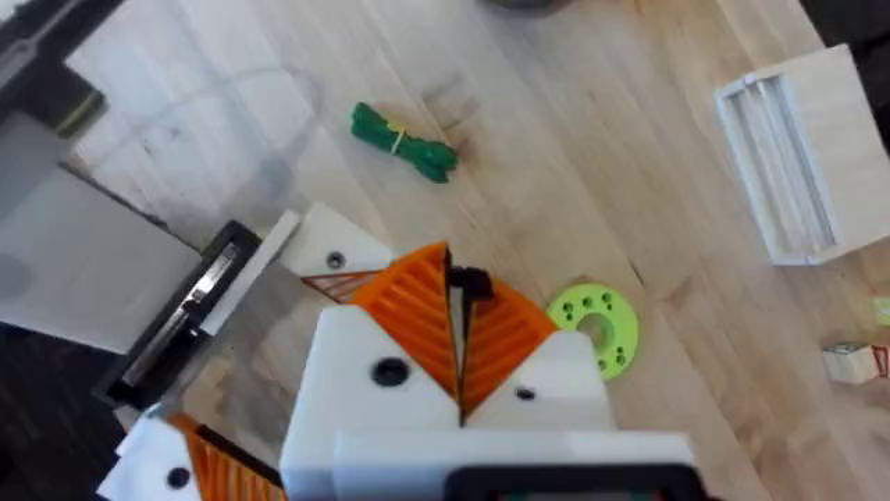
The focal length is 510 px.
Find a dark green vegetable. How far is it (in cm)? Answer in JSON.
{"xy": [403, 139], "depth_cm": 44.0}
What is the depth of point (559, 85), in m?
0.491
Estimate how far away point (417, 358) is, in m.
0.147
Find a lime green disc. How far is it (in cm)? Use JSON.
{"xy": [604, 326], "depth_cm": 47.3}
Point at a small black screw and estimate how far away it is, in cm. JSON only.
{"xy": [473, 285], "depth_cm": 18.1}
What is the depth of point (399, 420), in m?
0.121
